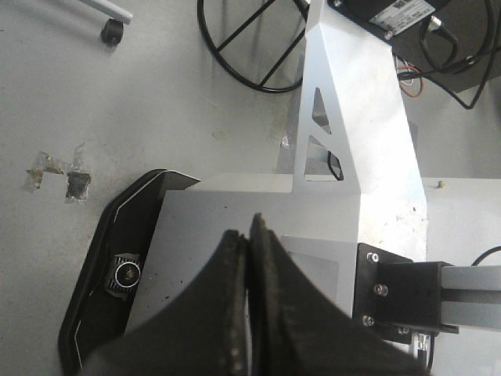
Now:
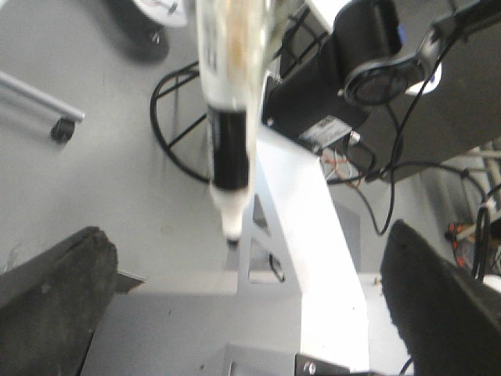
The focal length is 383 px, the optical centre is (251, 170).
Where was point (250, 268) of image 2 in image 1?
[306, 167]
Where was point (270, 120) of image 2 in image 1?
[337, 1]
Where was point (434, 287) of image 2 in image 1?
on the gripper
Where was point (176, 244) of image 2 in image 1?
[227, 150]
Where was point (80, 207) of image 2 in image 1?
[134, 111]
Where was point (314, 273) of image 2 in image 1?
[375, 172]
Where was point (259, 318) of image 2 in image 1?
[315, 214]
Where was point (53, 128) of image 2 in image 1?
[103, 29]
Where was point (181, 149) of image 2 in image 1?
[230, 53]
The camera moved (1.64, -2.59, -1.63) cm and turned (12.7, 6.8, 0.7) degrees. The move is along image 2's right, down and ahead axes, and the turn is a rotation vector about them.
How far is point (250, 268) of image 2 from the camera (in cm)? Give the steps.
Same point in image 1: (306, 167)
Lens distortion: small
Without the rotation = (306, 167) rotated by (-12.7, -6.8, -0.7) degrees = (261, 252)
Disparity in y = 252 - 268 = -16 px
Pixels from centre = 252 - 170 = 82 px
Depth = (focal length × move down - pixels from centre × move ahead) / disparity = (383 × (-2.59) - 82 × (-1.63)) / (-16) = (-991.97 - (-133.66)) / (-16) = -858.31 / (-16) = 53.6 cm
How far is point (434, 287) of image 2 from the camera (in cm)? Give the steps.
Same point in image 1: it moves with the camera, so can't triangulate
Depth by eye ≈ 7.8 cm
